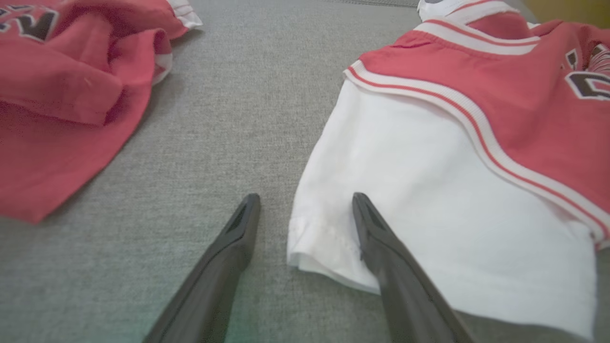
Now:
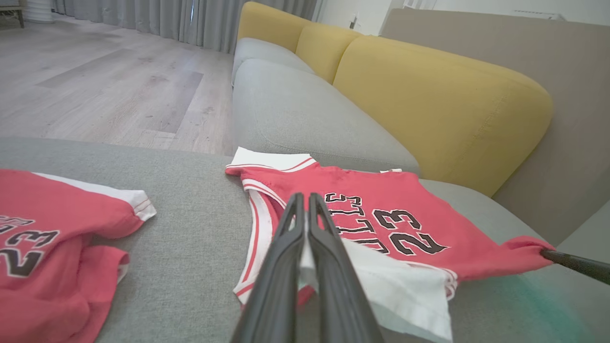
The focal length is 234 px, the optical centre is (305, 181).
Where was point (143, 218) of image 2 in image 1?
[186, 24]
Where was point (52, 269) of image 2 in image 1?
[70, 32]
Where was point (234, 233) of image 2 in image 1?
[302, 44]
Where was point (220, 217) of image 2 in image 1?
[281, 32]
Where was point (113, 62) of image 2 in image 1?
out of view
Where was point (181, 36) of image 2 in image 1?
out of view
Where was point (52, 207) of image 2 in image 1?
out of view
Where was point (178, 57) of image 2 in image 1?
out of view
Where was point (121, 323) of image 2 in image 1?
[169, 115]
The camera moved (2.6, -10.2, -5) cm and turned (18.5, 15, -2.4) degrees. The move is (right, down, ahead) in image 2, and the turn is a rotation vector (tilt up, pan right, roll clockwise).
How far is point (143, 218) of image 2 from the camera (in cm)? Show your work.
Same point in image 1: (186, 24)
Lens distortion: small
Corrected for the turn = (186, 24) rotated by (-18.5, -15, 2.4) degrees = (129, 95)
Shift in y = 95 − 218 = -123 px
Pixels from centre = 95 − 181 = -86 px
Depth = (focal length × move down − pixels from centre × move ahead) / shift = (234 × (-10.2) − (-86) × (-5)) / (-123) = (-2386.8 − 430) / (-123) = -2816.8 / (-123) = 22.9 cm
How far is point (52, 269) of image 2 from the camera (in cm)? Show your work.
Same point in image 1: (70, 32)
Lens distortion: too large to triangulate
Depth by eye ≈ 14.1 cm
